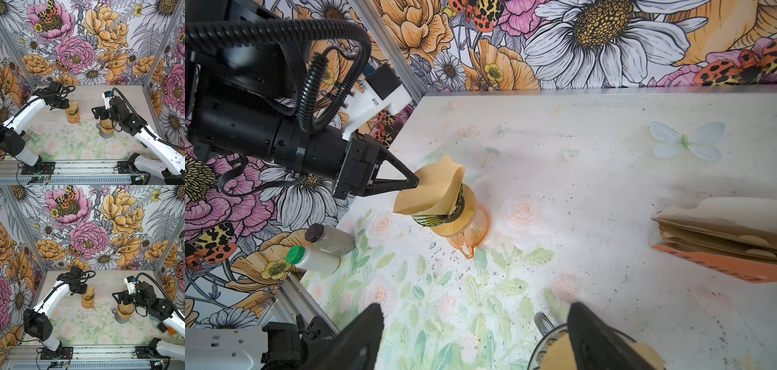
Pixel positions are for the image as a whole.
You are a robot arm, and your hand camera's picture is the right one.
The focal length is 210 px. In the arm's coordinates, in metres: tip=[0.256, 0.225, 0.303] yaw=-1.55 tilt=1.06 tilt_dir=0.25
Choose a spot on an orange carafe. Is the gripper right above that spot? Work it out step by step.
Orange carafe: at (478, 227)
Going straight down, the gripper lands at: (543, 326)
Error right in the image: about -0.097 m
Error up in the image: about 0.160 m
Image right, in the arm's axes = (cos(yaw), sin(yaw)) = (cos(-1.55), sin(-1.55)) = (0.021, -1.000)
Image up, in the arm's axes = (-sin(yaw), cos(yaw)) = (1.000, 0.021)
Move = error right * image right + error up * image up = -0.097 * (0.021, -1.000) + 0.160 * (1.000, 0.021) = (0.158, 0.100) m
Goal = tip + move = (0.256, 0.225) + (0.158, 0.100) = (0.414, 0.325) m
Length of the move = sqrt(0.158^2 + 0.100^2) = 0.187 m
Lined up (within 0.02 m)? 0.187 >= 0.02, so no
